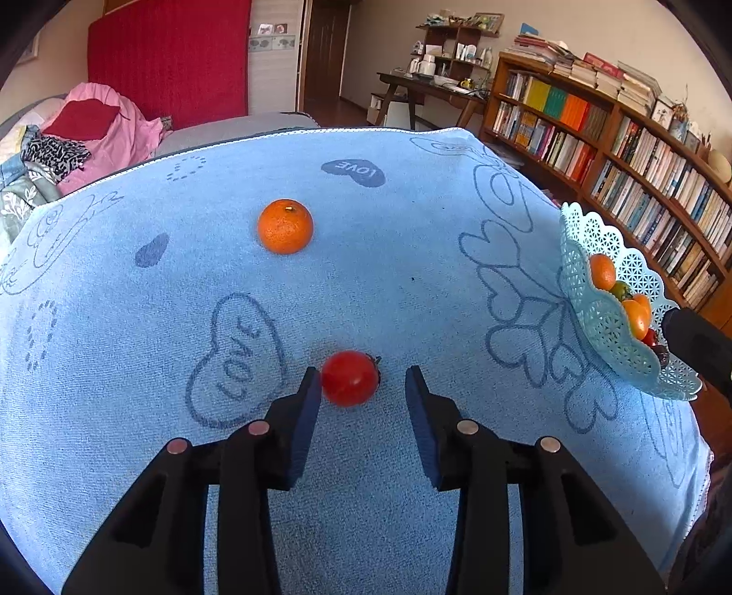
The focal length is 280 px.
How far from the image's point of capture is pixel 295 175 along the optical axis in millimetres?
268

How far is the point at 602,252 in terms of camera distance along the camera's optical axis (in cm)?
22.9

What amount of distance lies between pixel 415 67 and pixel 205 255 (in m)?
2.386

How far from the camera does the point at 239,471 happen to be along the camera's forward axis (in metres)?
0.055

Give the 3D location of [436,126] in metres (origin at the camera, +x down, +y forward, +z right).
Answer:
(-1.567, 2.101, 0.656)

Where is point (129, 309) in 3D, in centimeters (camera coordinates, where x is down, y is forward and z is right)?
(0.5, 14.2, -15.8)

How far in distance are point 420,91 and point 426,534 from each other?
2.201m

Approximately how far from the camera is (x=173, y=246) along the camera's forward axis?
182 millimetres

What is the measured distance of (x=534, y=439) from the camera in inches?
5.11

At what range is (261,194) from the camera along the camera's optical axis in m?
0.239

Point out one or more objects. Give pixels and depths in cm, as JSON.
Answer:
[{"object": "light blue towel", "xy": [389, 275], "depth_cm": 19.4}, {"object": "small red tomato", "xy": [349, 376], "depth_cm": 12.4}, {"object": "mandarin orange", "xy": [285, 225], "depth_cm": 17.5}]

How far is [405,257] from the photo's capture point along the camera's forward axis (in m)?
0.207

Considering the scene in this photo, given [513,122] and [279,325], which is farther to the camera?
[513,122]

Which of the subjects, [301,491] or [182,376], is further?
[182,376]

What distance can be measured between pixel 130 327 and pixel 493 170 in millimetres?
457

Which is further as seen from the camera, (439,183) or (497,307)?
(439,183)

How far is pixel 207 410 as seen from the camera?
0.394 feet

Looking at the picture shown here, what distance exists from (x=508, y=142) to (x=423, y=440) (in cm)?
178.7
